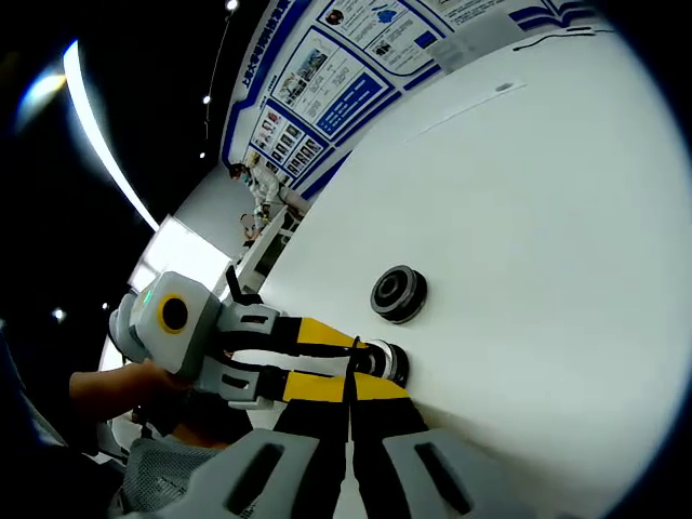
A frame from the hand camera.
the spot at pixel (244, 161) depth value = 3412 millimetres
camera range to the small metal wheel at (389, 361) = 128 millimetres
the spot at pixel (378, 290) distance from viewpoint = 175 millimetres
the spot at pixel (229, 323) observed depth = 165 millimetres
distant one of the spot at pixel (235, 238), the spot at pixel (397, 249) = the spot at pixel (235, 238)
the spot at pixel (261, 91) vs the spot at pixel (154, 275) closest = the spot at pixel (261, 91)
